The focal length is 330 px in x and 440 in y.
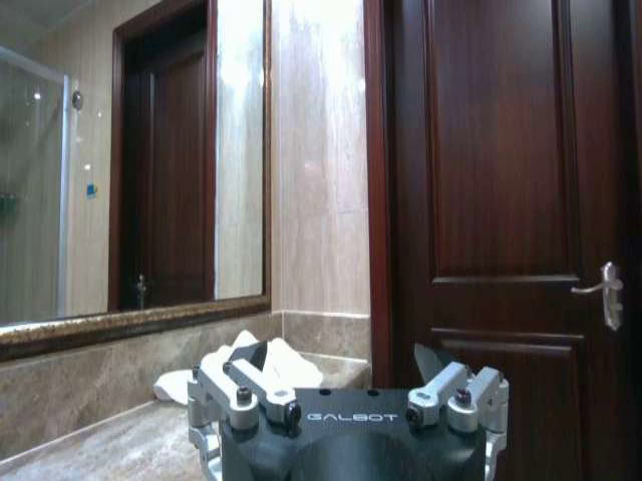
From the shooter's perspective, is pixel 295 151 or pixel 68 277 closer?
pixel 295 151

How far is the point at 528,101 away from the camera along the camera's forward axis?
3.285 ft

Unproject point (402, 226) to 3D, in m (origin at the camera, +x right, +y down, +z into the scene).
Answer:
(0.277, -0.048, 1.163)

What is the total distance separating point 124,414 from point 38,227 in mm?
1856

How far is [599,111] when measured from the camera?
0.911 m

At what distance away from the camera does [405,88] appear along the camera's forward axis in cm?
118.0

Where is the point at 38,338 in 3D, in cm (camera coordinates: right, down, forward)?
(-52.1, 12.8, 59.4)

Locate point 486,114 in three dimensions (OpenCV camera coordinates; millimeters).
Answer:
(523, -316, 1055)

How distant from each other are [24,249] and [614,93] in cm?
285.0

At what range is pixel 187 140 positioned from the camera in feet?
5.409

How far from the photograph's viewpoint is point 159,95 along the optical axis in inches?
69.01

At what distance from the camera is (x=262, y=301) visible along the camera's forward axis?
3.712ft

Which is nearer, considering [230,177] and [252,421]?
[252,421]

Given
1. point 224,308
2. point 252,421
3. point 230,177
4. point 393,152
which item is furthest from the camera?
point 230,177

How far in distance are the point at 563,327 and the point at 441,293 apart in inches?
13.27

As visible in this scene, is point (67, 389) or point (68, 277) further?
point (68, 277)

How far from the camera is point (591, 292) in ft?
2.904

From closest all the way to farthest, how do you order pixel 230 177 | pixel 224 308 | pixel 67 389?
pixel 67 389, pixel 224 308, pixel 230 177

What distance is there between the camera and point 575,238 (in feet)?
3.027

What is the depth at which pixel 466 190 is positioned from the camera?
3.516 feet

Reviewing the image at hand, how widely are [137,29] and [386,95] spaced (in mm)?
1378

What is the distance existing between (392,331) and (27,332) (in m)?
0.912

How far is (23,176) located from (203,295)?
1437 mm
